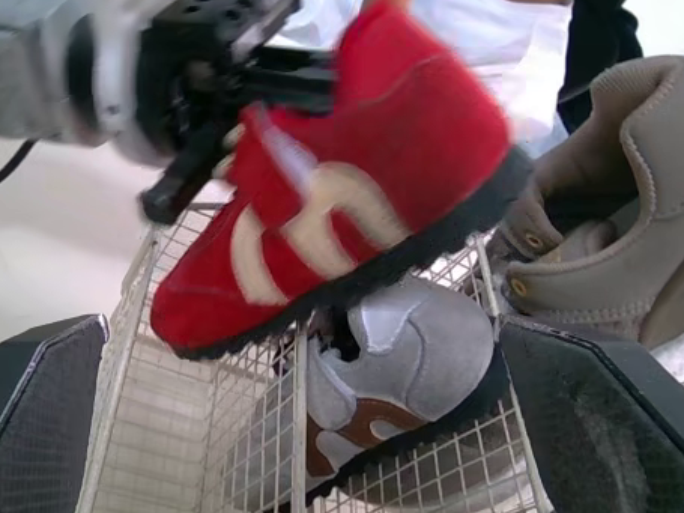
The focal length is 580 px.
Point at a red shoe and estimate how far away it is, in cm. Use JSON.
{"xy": [354, 197], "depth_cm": 16.0}
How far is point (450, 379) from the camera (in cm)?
20.7
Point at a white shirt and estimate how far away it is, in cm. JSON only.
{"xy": [513, 44], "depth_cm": 87.0}
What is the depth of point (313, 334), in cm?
23.4
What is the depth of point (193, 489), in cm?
33.7
